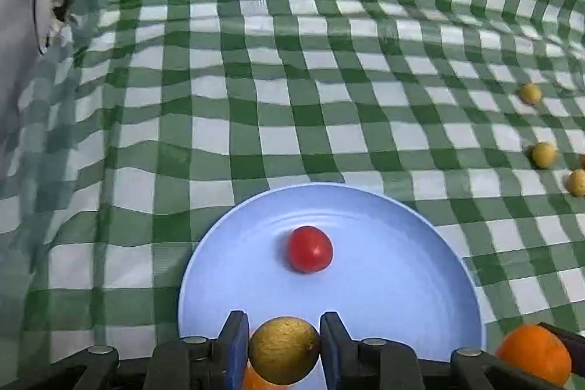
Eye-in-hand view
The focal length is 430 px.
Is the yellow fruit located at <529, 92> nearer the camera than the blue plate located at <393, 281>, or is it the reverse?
the blue plate

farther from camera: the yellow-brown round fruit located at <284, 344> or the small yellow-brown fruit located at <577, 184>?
the small yellow-brown fruit

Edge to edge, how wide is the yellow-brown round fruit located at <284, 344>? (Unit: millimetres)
21 mm

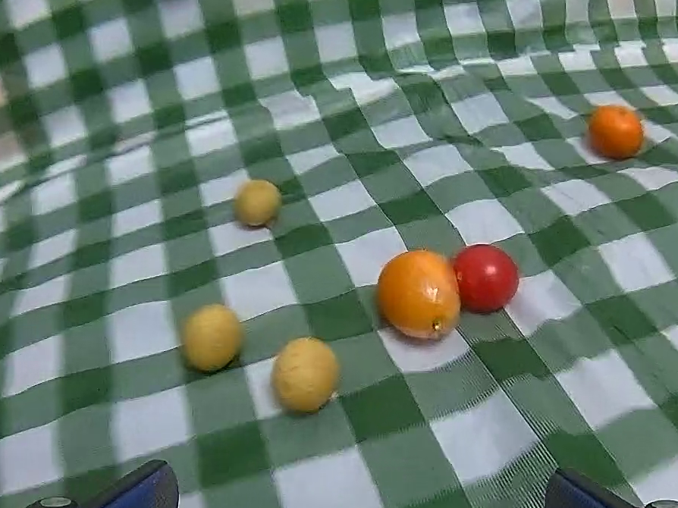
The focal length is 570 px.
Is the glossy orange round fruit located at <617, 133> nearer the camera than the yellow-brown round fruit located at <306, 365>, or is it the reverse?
the yellow-brown round fruit

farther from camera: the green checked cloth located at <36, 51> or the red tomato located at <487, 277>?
the green checked cloth

